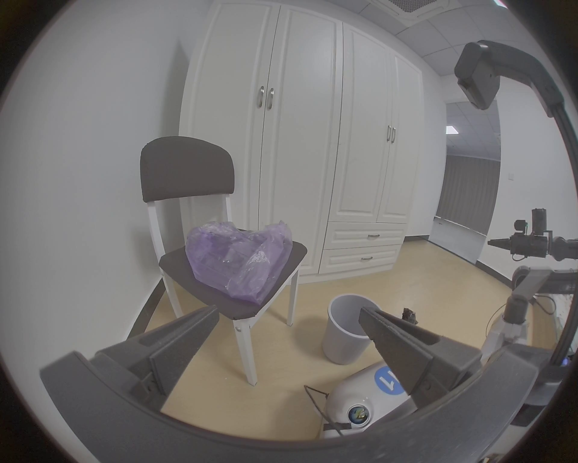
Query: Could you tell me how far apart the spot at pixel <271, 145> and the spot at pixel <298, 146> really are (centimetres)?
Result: 13.4 centimetres
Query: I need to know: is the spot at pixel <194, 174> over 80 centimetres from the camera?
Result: nope
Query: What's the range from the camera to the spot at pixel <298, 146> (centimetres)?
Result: 70.8 centimetres
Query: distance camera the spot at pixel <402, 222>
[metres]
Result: 1.075 metres
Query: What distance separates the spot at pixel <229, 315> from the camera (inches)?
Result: 10.5 inches
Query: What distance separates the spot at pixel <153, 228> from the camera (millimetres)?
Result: 383 millimetres
